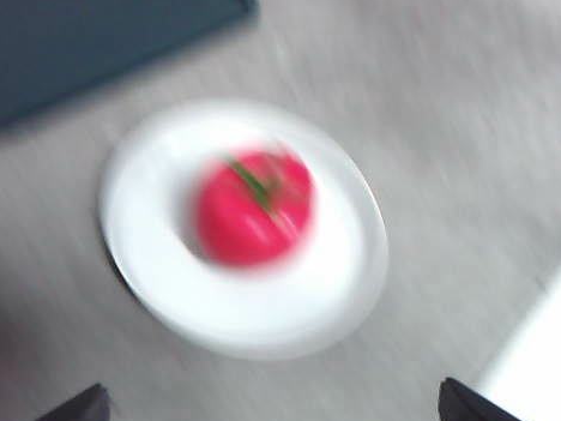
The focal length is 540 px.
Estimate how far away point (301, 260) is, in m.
0.370
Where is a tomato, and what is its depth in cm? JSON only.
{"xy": [255, 196], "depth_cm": 32.3}
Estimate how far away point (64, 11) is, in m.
0.413
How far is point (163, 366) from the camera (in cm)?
31.6
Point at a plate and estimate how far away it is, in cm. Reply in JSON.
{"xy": [287, 307], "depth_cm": 35.1}
